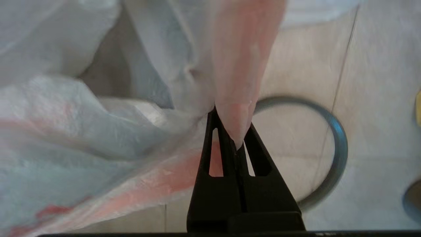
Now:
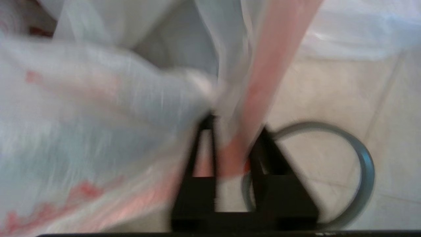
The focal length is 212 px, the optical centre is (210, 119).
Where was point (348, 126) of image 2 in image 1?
[313, 95]
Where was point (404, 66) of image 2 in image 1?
[361, 22]
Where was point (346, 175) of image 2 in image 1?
[319, 145]
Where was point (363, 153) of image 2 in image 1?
[334, 123]
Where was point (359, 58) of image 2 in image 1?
[312, 20]
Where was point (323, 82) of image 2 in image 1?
[278, 53]
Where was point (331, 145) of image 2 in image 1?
[298, 118]
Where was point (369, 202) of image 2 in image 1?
[347, 168]
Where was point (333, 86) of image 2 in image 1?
[290, 56]
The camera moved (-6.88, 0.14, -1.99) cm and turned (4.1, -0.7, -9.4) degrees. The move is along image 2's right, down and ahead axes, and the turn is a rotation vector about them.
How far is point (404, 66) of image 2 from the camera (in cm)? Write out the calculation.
Same point in image 1: (361, 22)
Lens distortion: small
With the camera's turn undone = (361, 22) rotated by (-4.1, 0.7, 9.4) degrees = (373, 64)
Parallax in x = 373 - 404 = -31 px
Pixels from centre = 373 - 210 = 163 px
Depth = (focal length * move right - pixels from centre * move ahead) / parallax = (212 * (-6.88) - 163 * (-1.99)) / (-31) = (-1458.56 - (-324.37)) / (-31) = -1134.19 / (-31) = 36.6 cm
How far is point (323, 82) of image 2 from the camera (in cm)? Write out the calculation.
Same point in image 1: (278, 53)
Lens distortion: small
With the camera's turn undone = (278, 53) rotated by (-4.1, 0.7, 9.4) degrees = (288, 81)
Parallax in x = 288 - 323 = -35 px
Pixels from centre = 288 - 210 = 78 px
Depth = (focal length * move right - pixels from centre * move ahead) / parallax = (212 * (-6.88) - 78 * (-1.99)) / (-35) = (-1458.56 - (-155.22)) / (-35) = -1303.34 / (-35) = 37.2 cm
